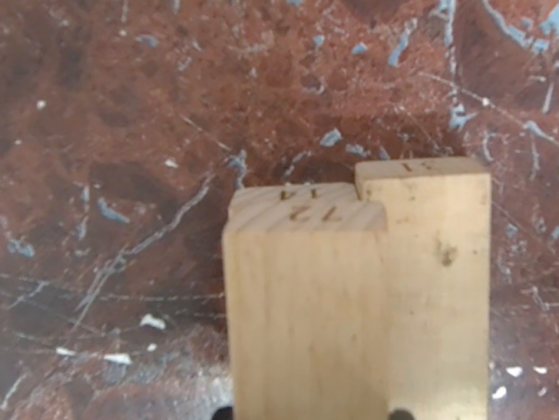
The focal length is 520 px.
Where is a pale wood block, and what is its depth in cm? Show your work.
Position in the image: (300, 248)
Edge pixels: (234, 404), (387, 401)
Span in the image = sqrt((387 - 234)**2 + (404 - 401)**2) = 153 px
Real span ~ 2.4 cm
Distance = focal length * real span / span in the image = 520 * 2.4 / 153 = 8.2 cm
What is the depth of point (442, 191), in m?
0.097
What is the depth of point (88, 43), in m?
0.103
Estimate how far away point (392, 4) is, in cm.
10.5
